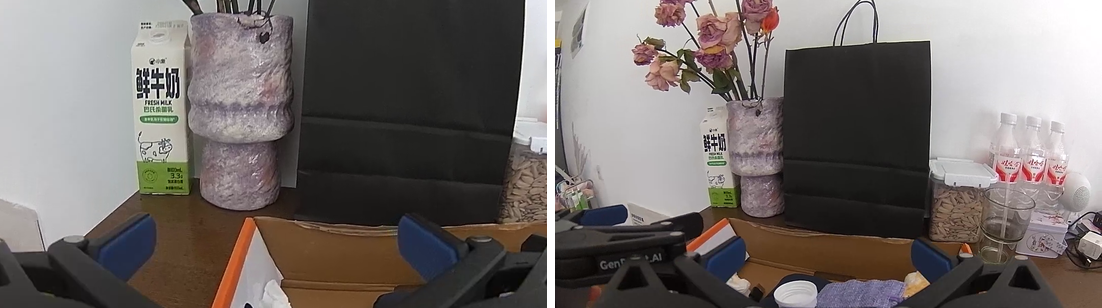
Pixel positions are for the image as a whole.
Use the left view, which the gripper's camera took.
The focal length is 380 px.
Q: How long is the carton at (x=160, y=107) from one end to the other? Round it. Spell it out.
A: twenty-three centimetres
